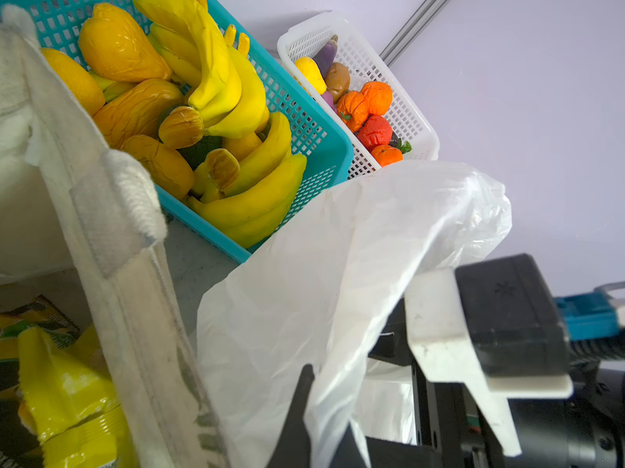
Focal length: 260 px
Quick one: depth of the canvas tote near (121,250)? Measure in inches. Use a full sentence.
From the viewpoint of this photo, the canvas tote near (121,250) is 4.0 in away.
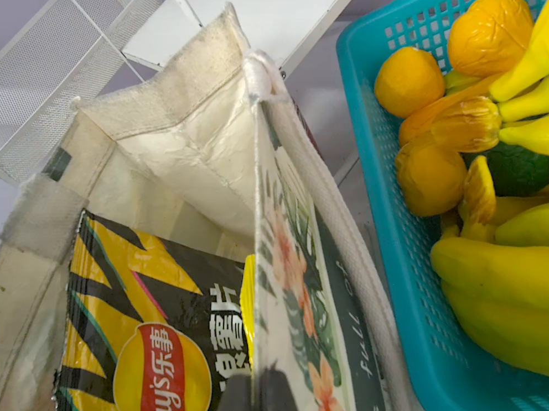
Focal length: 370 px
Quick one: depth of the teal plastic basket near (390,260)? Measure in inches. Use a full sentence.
From the viewpoint of this photo, the teal plastic basket near (390,260) is 9.7 in away.
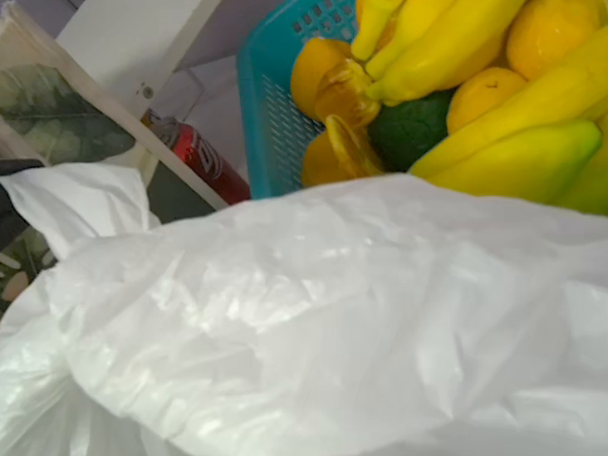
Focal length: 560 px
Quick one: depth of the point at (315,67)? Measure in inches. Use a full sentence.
From the viewpoint of this photo, the point at (315,67) is 17.3 in away.
